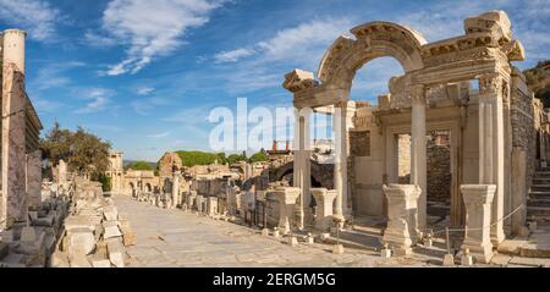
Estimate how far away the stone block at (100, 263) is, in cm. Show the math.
Edge pixels: (91, 263), (110, 263)
True size ≈ 34.9 cm
Size in the image = 110 − 91 = 19 px
Focal length ≈ 440 px
Depth = focal length × true size ÷ size in the image = 440 × 34.9 ÷ 19 = 808.2 cm
